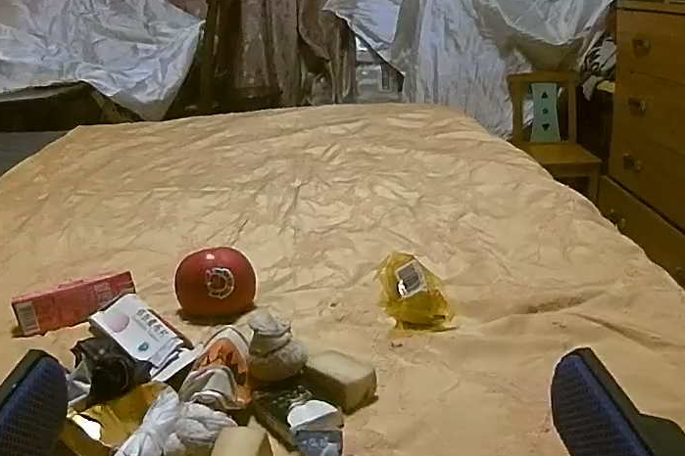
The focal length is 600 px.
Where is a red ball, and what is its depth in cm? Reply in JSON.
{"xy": [216, 283], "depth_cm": 56.0}
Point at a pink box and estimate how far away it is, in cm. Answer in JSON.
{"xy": [70, 301], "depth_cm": 56.2}
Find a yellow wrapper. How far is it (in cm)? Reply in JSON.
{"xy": [412, 293], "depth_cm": 53.7}
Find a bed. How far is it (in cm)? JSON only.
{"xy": [407, 201], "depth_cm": 89.1}
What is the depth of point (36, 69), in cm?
202.9
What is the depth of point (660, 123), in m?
1.480
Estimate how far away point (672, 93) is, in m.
1.404
